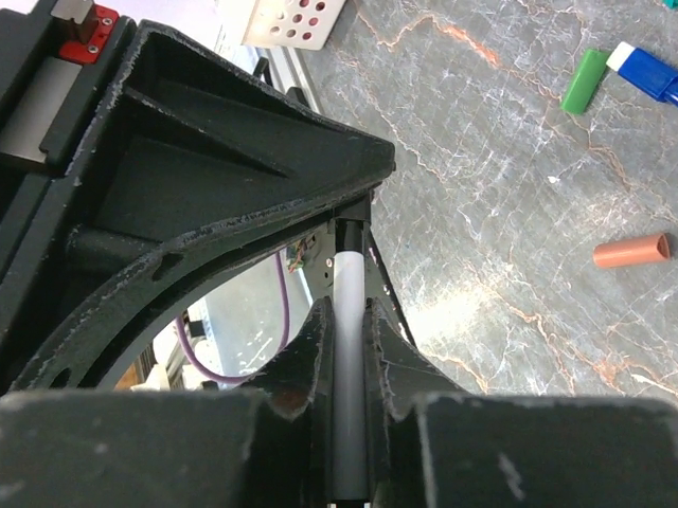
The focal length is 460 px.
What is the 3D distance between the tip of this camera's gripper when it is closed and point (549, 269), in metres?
0.155

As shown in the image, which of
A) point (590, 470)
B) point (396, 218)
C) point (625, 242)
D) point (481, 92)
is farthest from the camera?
point (396, 218)

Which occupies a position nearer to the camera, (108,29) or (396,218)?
(108,29)

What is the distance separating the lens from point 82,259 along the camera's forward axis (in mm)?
103

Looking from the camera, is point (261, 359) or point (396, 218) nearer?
point (396, 218)

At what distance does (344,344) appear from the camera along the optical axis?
0.106m

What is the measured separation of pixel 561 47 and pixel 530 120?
40 millimetres

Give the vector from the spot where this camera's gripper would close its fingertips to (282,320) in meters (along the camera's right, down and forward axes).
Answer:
(-0.071, 0.061, 0.395)

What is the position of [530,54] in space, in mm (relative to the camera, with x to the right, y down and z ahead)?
(107, -112, 252)

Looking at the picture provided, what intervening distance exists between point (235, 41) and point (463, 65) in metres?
0.204

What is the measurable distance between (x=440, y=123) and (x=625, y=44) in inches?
5.02

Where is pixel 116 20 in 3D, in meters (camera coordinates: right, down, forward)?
(-0.058, -0.061, 0.122)

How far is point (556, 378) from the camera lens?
25.6 cm

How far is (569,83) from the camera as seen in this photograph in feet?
0.771

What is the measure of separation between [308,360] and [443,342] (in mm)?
254

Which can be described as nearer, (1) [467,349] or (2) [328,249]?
(1) [467,349]

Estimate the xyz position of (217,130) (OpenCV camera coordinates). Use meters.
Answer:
(-0.035, -0.035, 0.133)

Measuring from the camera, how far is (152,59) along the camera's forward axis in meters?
0.127

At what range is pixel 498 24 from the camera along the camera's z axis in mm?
268

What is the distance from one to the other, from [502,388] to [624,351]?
8.5cm

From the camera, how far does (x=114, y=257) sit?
10.3cm

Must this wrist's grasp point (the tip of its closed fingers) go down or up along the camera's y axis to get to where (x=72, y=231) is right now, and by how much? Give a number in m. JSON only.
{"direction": "up", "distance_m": 0.022}

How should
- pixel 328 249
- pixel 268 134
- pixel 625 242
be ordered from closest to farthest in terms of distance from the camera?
pixel 268 134 < pixel 625 242 < pixel 328 249

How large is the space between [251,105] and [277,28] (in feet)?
0.940

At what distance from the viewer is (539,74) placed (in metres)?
0.248

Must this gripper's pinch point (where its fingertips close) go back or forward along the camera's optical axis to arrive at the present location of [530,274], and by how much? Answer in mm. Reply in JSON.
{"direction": "forward", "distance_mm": 115}

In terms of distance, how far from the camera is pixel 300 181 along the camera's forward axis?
0.134 metres
